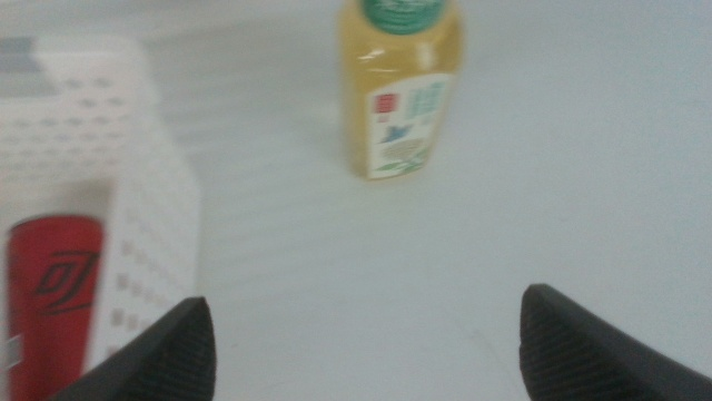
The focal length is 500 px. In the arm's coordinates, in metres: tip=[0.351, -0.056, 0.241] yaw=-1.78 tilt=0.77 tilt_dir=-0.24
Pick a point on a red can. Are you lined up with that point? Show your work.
Red can: pixel (50, 291)
Going straight down, the gripper lands at: (361, 384)
Gap right in the image: about -0.168 m
Gap up in the image: about 0.049 m
Image right, in the arm's axes = (cos(yaw), sin(yaw)) = (cos(-1.78), sin(-1.78)) = (-0.208, -0.978)
Image up, in the arm's axes = (-sin(yaw), cos(yaw)) = (0.978, -0.208)
Move = gap right * image right + gap up * image up = -0.168 * (-0.208, -0.978) + 0.049 * (0.978, -0.208) = (0.083, 0.154) m
Target = tip + move = (0.351, -0.056) + (0.083, 0.154) = (0.434, 0.098) m
Distance to move = sqrt(0.083^2 + 0.154^2) = 0.175 m
Lined up (within 0.02 m)? 0.175 >= 0.02, so no
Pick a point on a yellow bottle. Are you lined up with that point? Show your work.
Yellow bottle: pixel (406, 90)
Going straight down, the gripper lands at: (361, 384)
Gap right in the image: about 0.024 m
Gap up in the image: about 0.126 m
Image right, in the arm's axes = (cos(yaw), sin(yaw)) = (cos(-1.78), sin(-1.78)) = (-0.208, -0.978)
Image up, in the arm's axes = (-sin(yaw), cos(yaw)) = (0.978, -0.208)
Move = gap right * image right + gap up * image up = 0.024 * (-0.208, -0.978) + 0.126 * (0.978, -0.208) = (0.118, -0.050) m
Target = tip + move = (0.351, -0.056) + (0.118, -0.050) = (0.469, -0.106) m
Distance to move = sqrt(0.118^2 + (-0.050)^2) = 0.128 m
Lined up (within 0.02 m)? 0.128 >= 0.02, so no
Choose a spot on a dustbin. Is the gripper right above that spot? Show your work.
Dustbin: pixel (146, 191)
Going straight down, the gripper lands at: (361, 384)
Gap right in the image: about -0.106 m
Gap up in the image: about 0.088 m
Image right, in the arm's axes = (cos(yaw), sin(yaw)) = (cos(-1.78), sin(-1.78)) = (-0.208, -0.978)
Image up, in the arm's axes = (-sin(yaw), cos(yaw)) = (0.978, -0.208)
Move = gap right * image right + gap up * image up = -0.106 * (-0.208, -0.978) + 0.088 * (0.978, -0.208) = (0.108, 0.085) m
Target = tip + move = (0.351, -0.056) + (0.108, 0.085) = (0.459, 0.029) m
Distance to move = sqrt(0.108^2 + 0.085^2) = 0.137 m
Lined up (within 0.02 m)? 0.137 >= 0.02, so no
